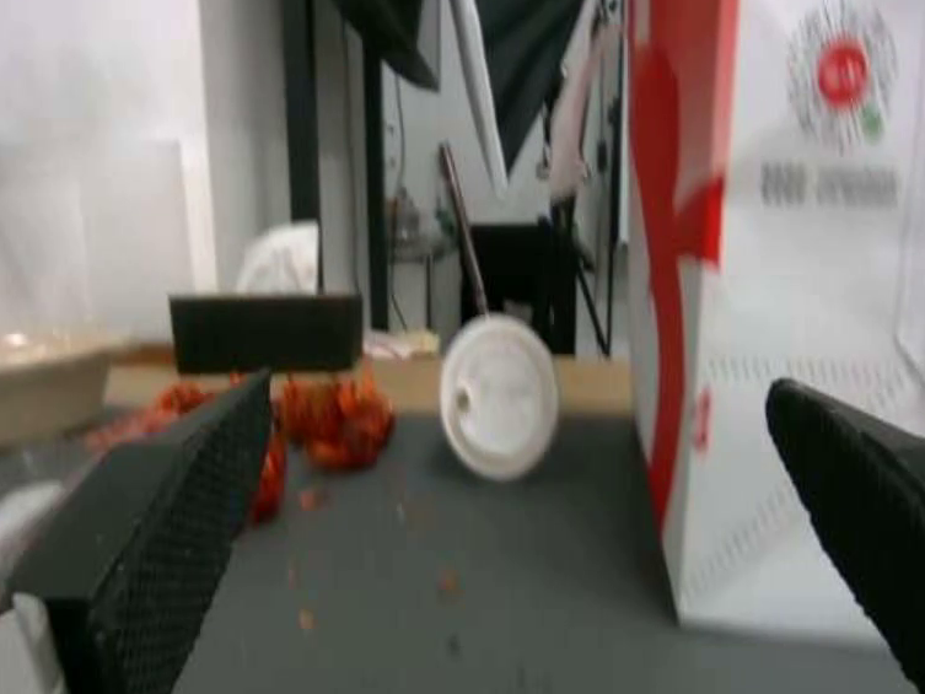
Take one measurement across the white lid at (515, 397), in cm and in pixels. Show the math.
True size ≈ 8.8 cm
Opposite edges: (440, 397), (558, 397)
Size in the image = 558 − 440 = 118 px
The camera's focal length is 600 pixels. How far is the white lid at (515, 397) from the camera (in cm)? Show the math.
Depth = focal length × true size / size in the image = 600 × 8.8 / 118 = 44.7 cm
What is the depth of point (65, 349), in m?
0.532
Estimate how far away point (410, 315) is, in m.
1.942
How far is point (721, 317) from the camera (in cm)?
25.9
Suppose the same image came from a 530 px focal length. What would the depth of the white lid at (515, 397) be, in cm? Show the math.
Depth = focal length × true size / size in the image = 530 × 8.8 / 118 = 39.5 cm
